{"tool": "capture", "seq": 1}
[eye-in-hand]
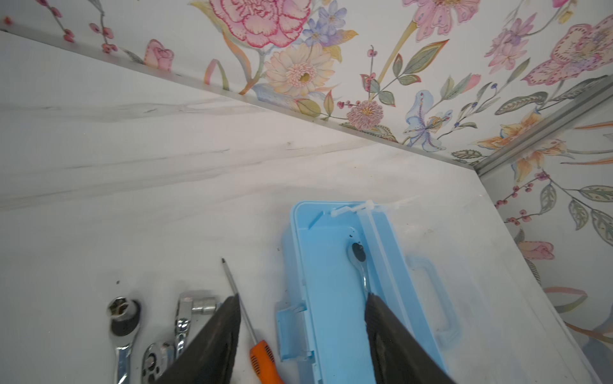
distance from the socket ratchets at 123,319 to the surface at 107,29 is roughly 45 cm
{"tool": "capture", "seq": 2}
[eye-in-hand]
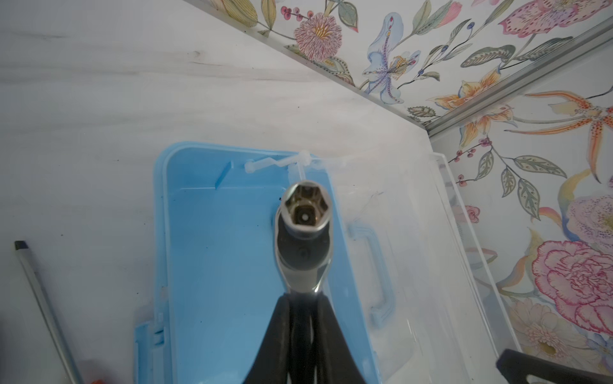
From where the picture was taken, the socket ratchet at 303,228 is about 9 cm away.
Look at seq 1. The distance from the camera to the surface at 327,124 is 54 cm.
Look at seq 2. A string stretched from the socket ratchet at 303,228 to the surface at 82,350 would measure 18 cm.
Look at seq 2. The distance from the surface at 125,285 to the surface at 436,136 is 78 cm.
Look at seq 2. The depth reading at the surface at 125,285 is 17 cm.
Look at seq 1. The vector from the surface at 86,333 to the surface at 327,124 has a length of 51 cm.
